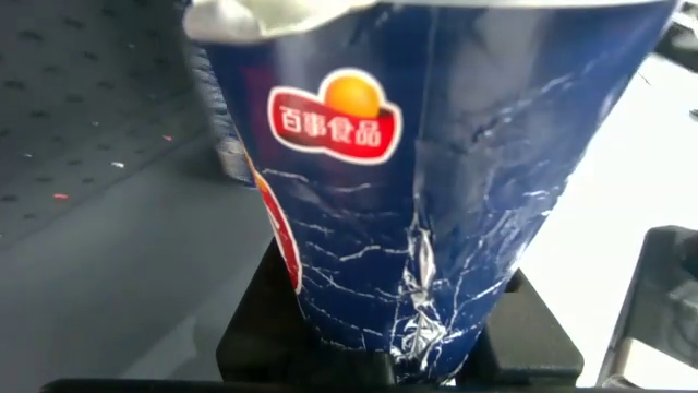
depth reading for the spot at x=525, y=189 = 5 centimeters
real distance the spot at x=525, y=189 to the spot at x=141, y=171 = 38 centimeters
3D distance between the spot at x=261, y=345 and the spot at x=424, y=309 = 3 centimeters
distance to the spot at x=115, y=300 minus distance to the spot at x=424, y=309 = 22 centimeters
